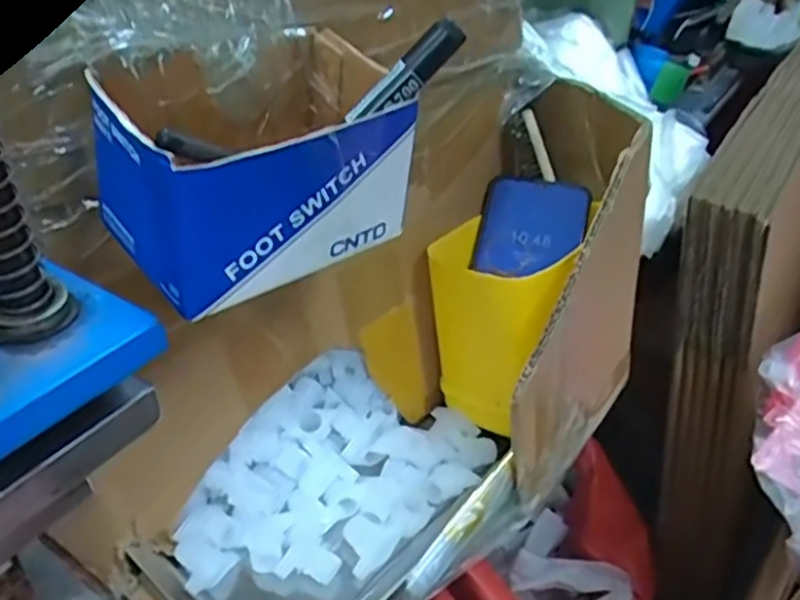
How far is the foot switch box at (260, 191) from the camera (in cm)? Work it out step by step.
Opposite edges: (95, 164), (411, 164)
True size ~ 14.1 cm
Apparent size = 411 - 95 = 316 px
Focal length ~ 710 px
Depth = focal length * true size / apparent size = 710 * 14.1 / 316 = 31.7 cm
